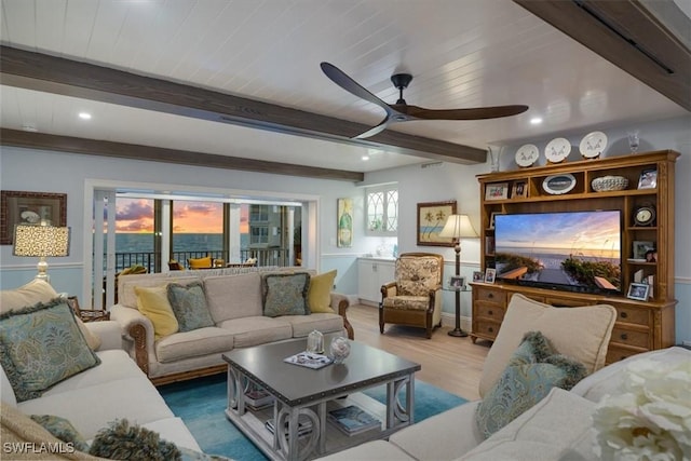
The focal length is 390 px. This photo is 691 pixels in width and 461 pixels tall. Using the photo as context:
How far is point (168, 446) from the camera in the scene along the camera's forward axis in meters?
1.04

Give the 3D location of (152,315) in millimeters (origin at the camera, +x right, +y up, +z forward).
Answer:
(-1627, -720, 3324)

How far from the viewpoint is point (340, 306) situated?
14.3ft

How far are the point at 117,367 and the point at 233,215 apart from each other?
21.7 feet

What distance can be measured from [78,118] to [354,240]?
15.4 feet

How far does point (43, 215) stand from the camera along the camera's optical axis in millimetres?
4652

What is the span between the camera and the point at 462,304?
552 cm

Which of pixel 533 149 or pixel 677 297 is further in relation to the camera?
pixel 533 149

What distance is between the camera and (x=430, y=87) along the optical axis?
9.80 feet

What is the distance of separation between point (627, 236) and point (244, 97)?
12.6 ft

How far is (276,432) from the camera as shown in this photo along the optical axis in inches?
89.0

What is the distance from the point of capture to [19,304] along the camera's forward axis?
2273mm

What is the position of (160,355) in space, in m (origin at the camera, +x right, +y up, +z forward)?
(-1.48, -1.00, 3.15)

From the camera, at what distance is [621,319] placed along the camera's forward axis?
363cm

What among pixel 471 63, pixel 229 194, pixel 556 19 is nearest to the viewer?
pixel 556 19

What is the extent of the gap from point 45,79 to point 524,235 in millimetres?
4552

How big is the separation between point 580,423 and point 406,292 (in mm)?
4616

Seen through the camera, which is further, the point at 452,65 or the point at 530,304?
the point at 452,65

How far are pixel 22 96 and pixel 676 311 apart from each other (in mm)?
6075

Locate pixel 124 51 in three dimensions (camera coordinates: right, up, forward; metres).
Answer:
(-1.34, 1.09, 2.39)

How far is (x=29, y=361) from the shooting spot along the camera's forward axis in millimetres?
2039

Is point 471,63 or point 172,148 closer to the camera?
point 471,63

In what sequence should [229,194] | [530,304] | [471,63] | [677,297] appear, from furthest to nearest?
1. [229,194]
2. [677,297]
3. [471,63]
4. [530,304]
